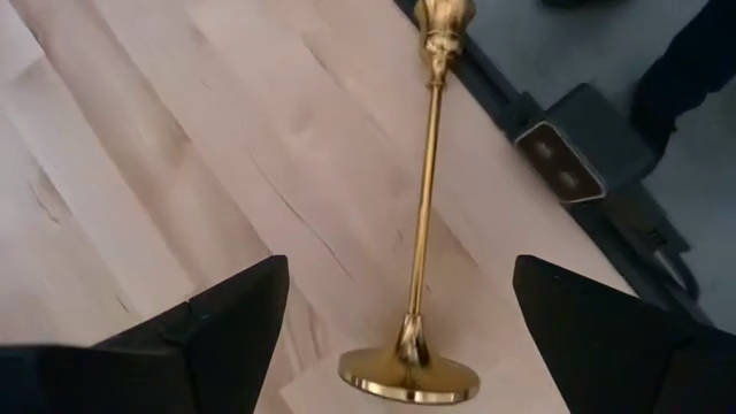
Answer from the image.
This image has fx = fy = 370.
> if the hand moves 0.07 m straight ahead, does it still fall short of the gold brass holder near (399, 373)
1) Yes
2) No
2
